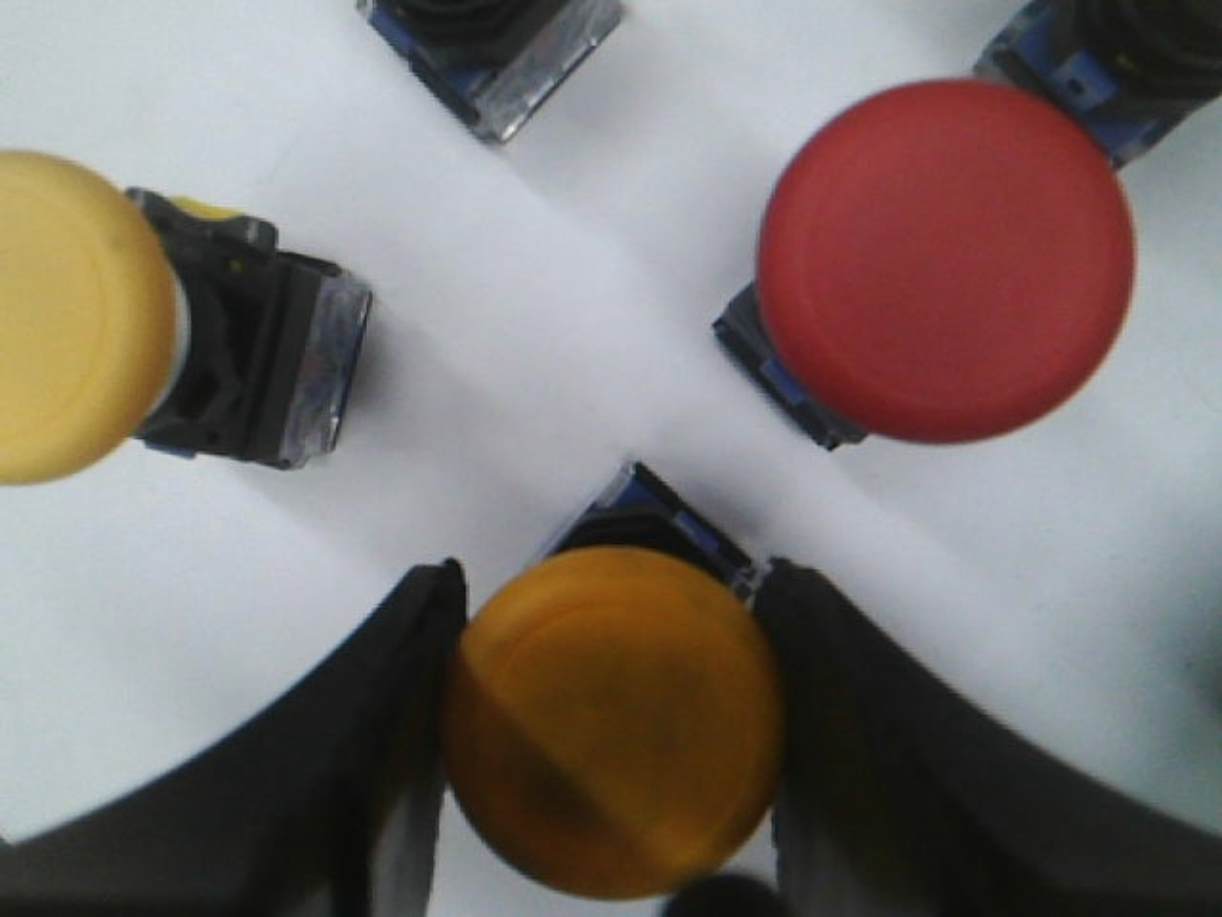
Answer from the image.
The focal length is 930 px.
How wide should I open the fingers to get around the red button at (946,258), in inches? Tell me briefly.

The width of the red button at (946,258) is 1.5 in.

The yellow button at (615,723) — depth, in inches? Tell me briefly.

From the viewpoint of this photo, the yellow button at (615,723) is 4.0 in away.

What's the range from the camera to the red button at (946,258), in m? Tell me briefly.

The red button at (946,258) has a depth from the camera of 0.097 m.

